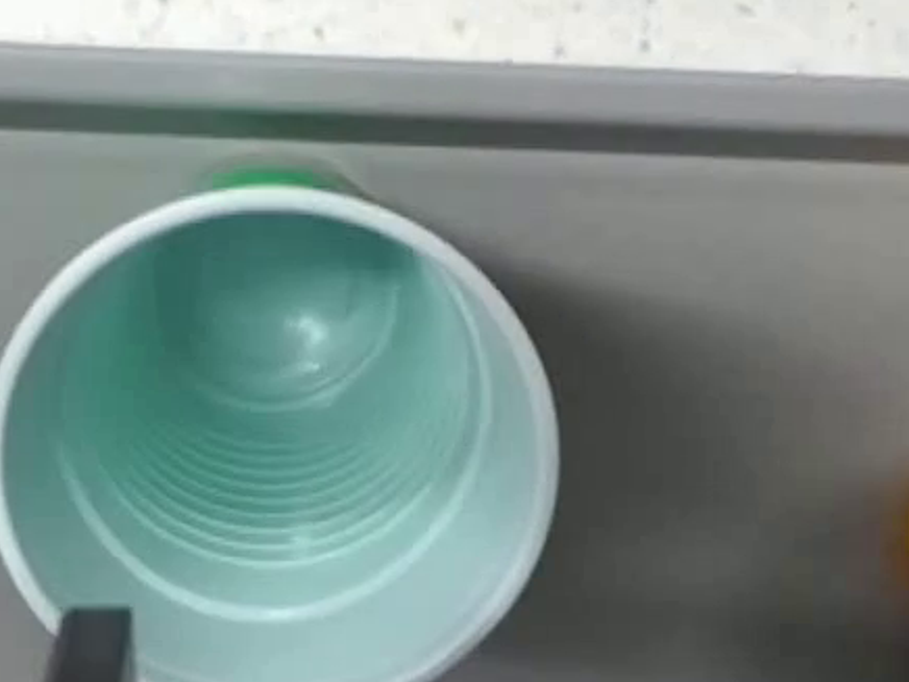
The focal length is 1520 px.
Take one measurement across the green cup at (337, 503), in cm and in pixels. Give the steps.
Real size ≈ 9.3 cm
Opposite edges: (48, 282), (495, 624)
Size in the image = √((495 - 48)² + (624 - 282)²) = 563 px
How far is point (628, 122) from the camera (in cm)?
33.5
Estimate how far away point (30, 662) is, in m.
0.396
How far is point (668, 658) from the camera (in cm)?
39.5
